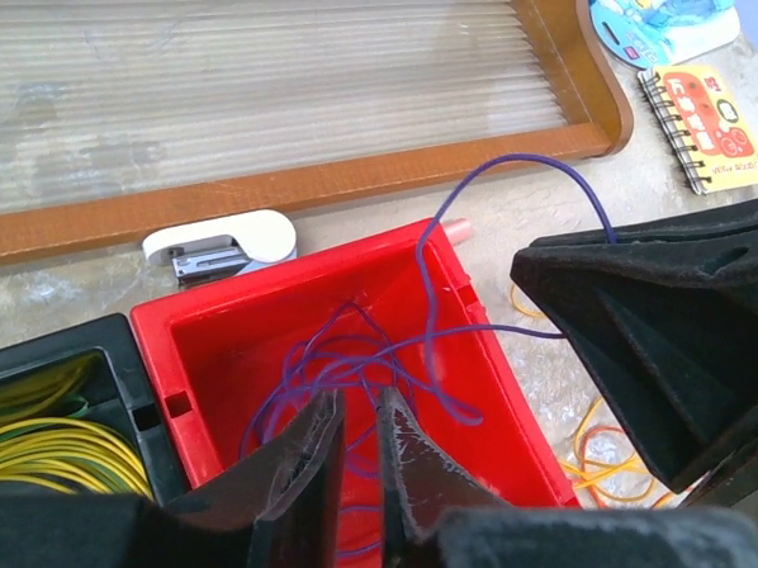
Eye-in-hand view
- Quick one: lateral offset from the jaws to the notebook seen at (695,108) (inches)?
= 9.3 to the right
- How far off is the notebook seen at (695,108) from whoever took this picture (inches)? Leave out the unit.
= 15.8
